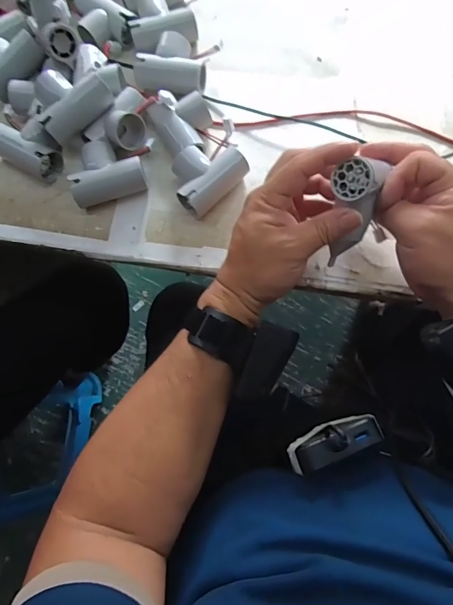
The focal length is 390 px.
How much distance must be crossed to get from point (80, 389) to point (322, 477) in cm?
83.8

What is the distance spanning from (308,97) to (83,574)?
0.487 metres

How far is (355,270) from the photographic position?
388 millimetres

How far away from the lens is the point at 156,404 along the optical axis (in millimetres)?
312

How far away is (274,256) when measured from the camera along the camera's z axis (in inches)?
12.18

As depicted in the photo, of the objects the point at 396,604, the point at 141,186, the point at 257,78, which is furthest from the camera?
the point at 257,78

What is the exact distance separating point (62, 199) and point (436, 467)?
1.478ft

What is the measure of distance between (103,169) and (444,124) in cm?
36.5

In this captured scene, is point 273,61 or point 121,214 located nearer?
point 121,214

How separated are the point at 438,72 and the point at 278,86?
179 millimetres

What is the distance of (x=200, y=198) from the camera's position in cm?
37.9

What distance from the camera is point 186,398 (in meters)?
0.313

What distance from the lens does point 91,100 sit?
1.255 ft

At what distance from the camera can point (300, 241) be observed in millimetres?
306

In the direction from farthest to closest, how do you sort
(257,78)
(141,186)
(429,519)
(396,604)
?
1. (257,78)
2. (141,186)
3. (429,519)
4. (396,604)

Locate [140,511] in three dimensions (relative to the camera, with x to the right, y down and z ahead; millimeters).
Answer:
(-62, 150, 280)

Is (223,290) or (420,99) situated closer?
(223,290)

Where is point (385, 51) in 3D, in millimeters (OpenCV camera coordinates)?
(184, -290, 449)

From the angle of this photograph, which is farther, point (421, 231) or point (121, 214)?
point (121, 214)

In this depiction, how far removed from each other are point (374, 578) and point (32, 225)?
1.382 ft

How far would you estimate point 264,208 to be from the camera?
312 millimetres

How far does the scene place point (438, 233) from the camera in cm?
28.6

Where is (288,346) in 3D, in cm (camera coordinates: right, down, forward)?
(5.3, 3.7, 33.0)
